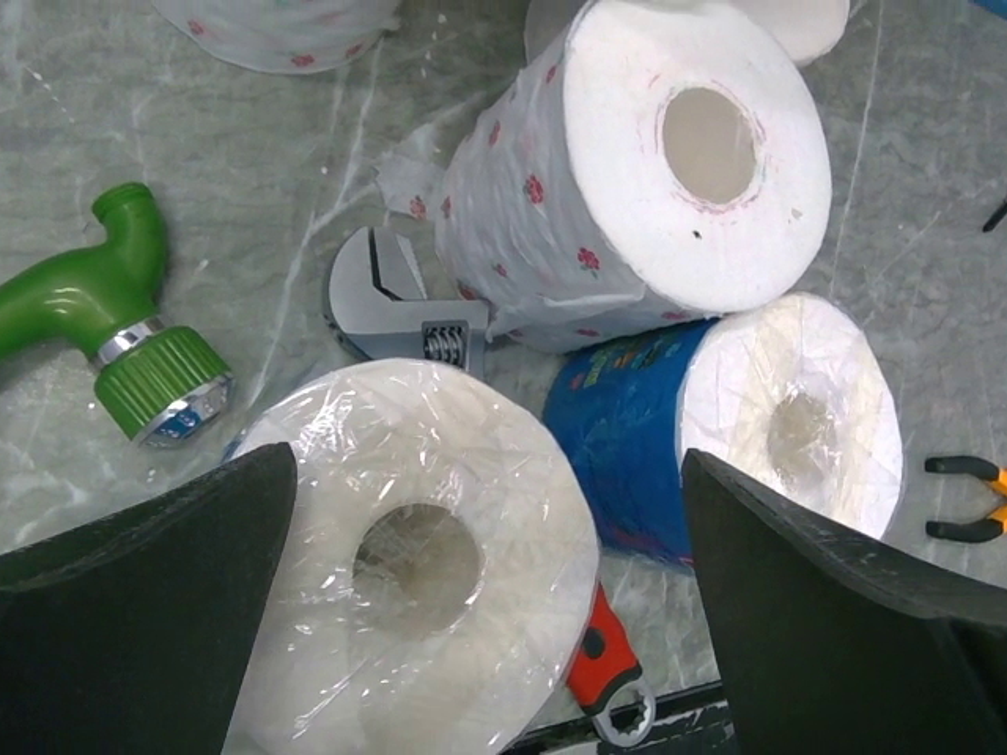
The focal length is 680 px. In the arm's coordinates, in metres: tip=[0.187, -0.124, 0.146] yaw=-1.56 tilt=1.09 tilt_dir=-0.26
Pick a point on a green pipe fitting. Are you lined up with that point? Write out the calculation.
Green pipe fitting: at (85, 307)
Spot straight below the gripper: (428, 462)
Offset right in the picture ~ -0.089 m
Offset up in the picture ~ 0.048 m
Picture right, in the arm's axes = (cos(yaw), sin(yaw)) = (cos(-1.56), sin(-1.56)) = (0.011, -1.000)
Picture up, in the arm's axes = (-sin(yaw), cos(yaw)) = (1.000, 0.011)
Move = offset right * picture right + offset up * picture up = -0.089 * (0.011, -1.000) + 0.048 * (1.000, 0.011) = (0.047, 0.090) m
Goal = tip + move = (0.187, -0.124) + (0.047, 0.090) = (0.234, -0.034) m
Length of the move = sqrt(0.047**2 + 0.090**2) = 0.102 m
Lined up (within 0.02 m)? 0.102 >= 0.02, so no
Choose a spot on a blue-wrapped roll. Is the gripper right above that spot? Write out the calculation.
Blue-wrapped roll: at (778, 427)
Spot straight below the gripper: (428, 462)
Offset right in the picture ~ 0.129 m
Offset up in the picture ~ 0.015 m
Picture right, in the arm's axes = (cos(yaw), sin(yaw)) = (cos(-1.56), sin(-1.56)) = (0.011, -1.000)
Picture up, in the arm's axes = (-sin(yaw), cos(yaw)) = (1.000, 0.011)
Move = offset right * picture right + offset up * picture up = 0.129 * (0.011, -1.000) + 0.015 * (1.000, 0.011) = (0.016, -0.129) m
Goal = tip + move = (0.187, -0.124) + (0.016, -0.129) = (0.203, -0.253) m
Length of the move = sqrt(0.016**2 + (-0.129)**2) = 0.130 m
Lined up (within 0.02 m)? 0.130 >= 0.02, so no
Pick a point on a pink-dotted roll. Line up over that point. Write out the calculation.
Pink-dotted roll: at (636, 175)
Spot straight below the gripper: (428, 462)
Offset right in the picture ~ 0.058 m
Offset up in the picture ~ 0.086 m
Picture right, in the arm's axes = (cos(yaw), sin(yaw)) = (cos(-1.56), sin(-1.56)) = (0.011, -1.000)
Picture up, in the arm's axes = (-sin(yaw), cos(yaw)) = (1.000, 0.011)
Move = offset right * picture right + offset up * picture up = 0.058 * (0.011, -1.000) + 0.086 * (1.000, 0.011) = (0.087, -0.057) m
Goal = tip + move = (0.187, -0.124) + (0.087, -0.057) = (0.274, -0.181) m
Length of the move = sqrt(0.087**2 + (-0.057)**2) = 0.104 m
Lined up to begin with (within 0.02 m)? 0.104 >= 0.02, so no
